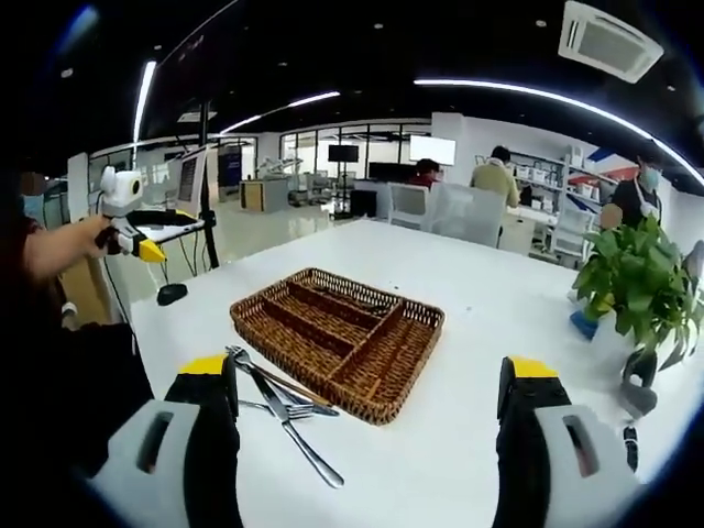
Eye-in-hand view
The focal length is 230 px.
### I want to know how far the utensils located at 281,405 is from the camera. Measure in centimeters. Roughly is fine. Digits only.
27

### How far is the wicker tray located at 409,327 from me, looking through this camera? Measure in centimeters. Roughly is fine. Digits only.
45

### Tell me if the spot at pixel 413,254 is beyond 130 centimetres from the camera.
no

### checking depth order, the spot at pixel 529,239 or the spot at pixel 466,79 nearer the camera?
spot at pixel 529,239

